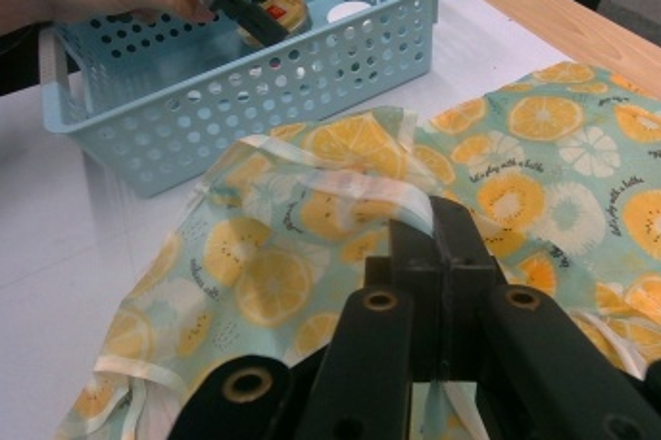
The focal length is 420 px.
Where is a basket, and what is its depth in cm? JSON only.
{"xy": [179, 91], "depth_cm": 27.0}
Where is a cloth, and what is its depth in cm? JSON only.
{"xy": [635, 221], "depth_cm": 24.9}
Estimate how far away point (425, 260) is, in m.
0.086
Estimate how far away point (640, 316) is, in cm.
22.6
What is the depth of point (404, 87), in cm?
37.0
